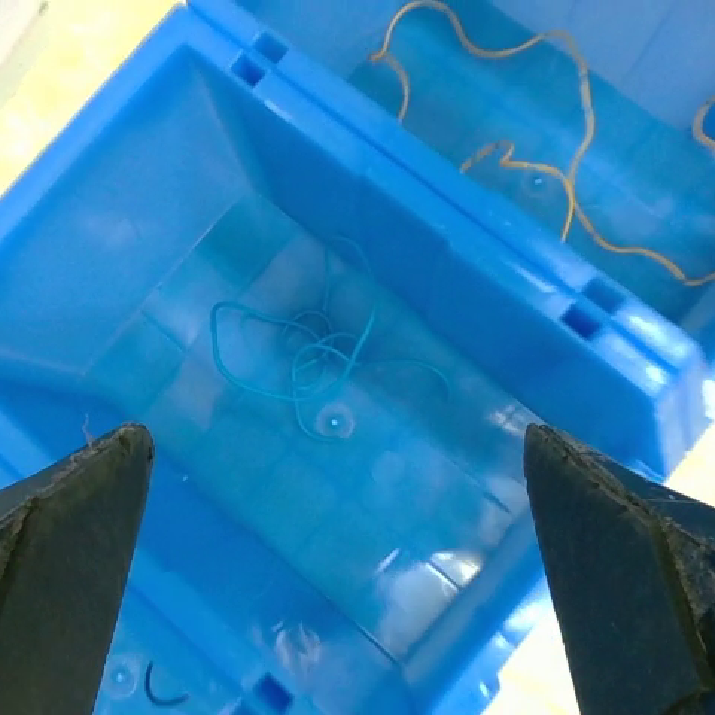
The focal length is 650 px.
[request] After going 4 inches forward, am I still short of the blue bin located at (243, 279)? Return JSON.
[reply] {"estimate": true}
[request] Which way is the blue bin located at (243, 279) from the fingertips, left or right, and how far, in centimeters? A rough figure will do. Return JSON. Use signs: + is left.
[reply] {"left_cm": 5}
